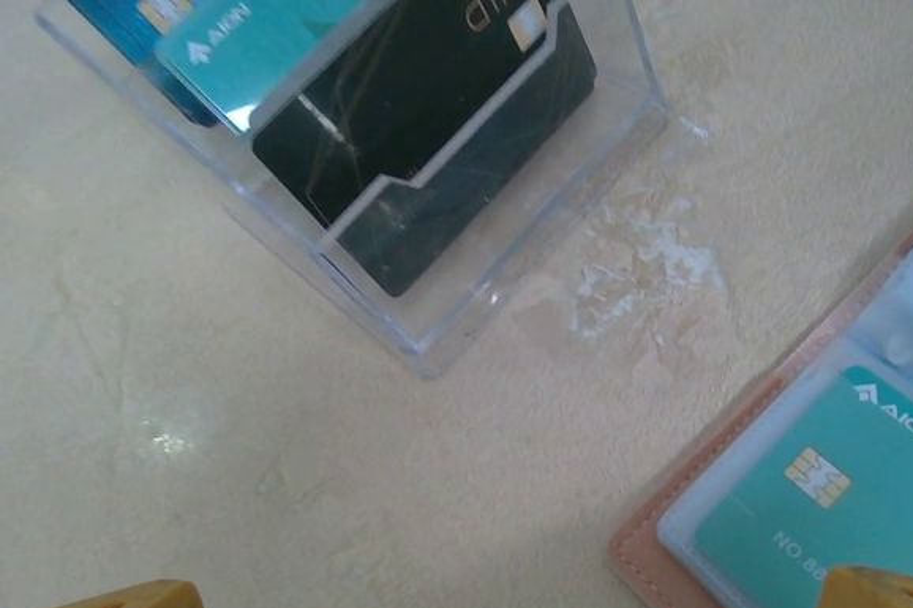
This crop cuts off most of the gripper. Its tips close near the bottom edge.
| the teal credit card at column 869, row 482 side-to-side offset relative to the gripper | Right 0.07 metres. |
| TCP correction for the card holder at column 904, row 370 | Right 0.09 metres, up 0.01 metres. |
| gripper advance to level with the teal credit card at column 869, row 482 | 0.03 metres. |
